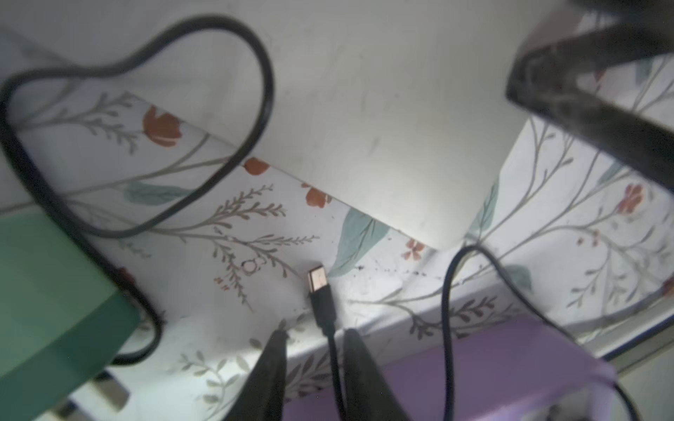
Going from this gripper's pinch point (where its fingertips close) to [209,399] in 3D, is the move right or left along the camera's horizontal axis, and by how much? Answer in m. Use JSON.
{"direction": "left", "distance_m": 0.044}

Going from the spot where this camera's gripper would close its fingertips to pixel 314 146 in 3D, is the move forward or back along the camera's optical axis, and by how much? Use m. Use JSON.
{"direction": "back", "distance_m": 0.021}

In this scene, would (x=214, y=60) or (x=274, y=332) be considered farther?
(x=274, y=332)

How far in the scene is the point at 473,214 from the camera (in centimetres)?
9.1

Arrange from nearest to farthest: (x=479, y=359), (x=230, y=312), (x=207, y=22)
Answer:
1. (x=207, y=22)
2. (x=230, y=312)
3. (x=479, y=359)

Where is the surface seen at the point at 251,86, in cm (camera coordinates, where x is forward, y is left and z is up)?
(6.8, 2.0, 3.3)

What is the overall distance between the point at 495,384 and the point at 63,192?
170mm

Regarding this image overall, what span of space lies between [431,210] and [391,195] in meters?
0.02

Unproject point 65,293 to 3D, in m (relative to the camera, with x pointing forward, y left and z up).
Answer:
(0.069, 0.075, -0.023)

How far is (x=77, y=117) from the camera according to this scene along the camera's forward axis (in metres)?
0.07

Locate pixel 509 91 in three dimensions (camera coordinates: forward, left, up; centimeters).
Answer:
(7.9, -6.4, 3.7)

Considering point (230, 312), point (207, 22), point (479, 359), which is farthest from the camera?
point (479, 359)

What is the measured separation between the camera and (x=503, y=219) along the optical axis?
10.0 centimetres

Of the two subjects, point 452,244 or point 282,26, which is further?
point 452,244

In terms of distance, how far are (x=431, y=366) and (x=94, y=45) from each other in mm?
158

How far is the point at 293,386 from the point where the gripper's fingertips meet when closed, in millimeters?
22

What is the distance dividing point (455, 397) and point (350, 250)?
2.90 inches

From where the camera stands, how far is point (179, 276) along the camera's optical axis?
0.08 metres

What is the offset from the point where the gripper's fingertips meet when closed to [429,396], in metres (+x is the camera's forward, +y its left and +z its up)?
(0.002, -0.045, -0.023)

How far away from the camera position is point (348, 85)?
0.236 ft

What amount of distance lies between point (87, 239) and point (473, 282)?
145 mm

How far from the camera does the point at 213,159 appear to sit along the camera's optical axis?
75mm

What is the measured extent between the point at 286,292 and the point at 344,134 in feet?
0.19

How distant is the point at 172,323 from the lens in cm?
8.4

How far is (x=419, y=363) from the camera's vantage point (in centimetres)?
10.5

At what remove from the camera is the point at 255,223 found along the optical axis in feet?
0.27
